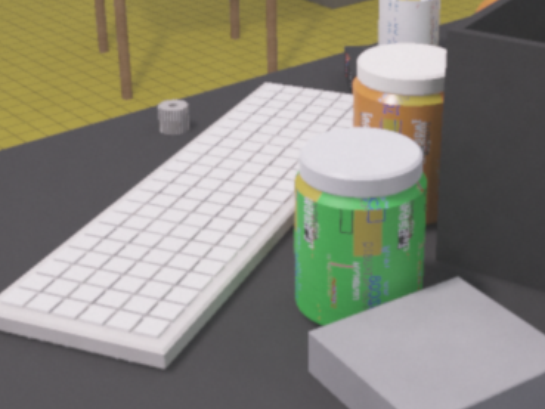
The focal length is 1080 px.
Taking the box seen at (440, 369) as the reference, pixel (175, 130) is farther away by 37 centimetres.
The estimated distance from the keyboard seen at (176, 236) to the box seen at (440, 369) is 24 centimetres.
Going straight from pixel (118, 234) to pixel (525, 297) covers 28 centimetres.
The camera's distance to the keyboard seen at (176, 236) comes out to 77 centimetres.
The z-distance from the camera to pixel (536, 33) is 81 centimetres.
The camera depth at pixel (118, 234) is 77 centimetres.
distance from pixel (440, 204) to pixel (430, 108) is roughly 7 centimetres
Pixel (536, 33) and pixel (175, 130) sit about 34 centimetres from each other.
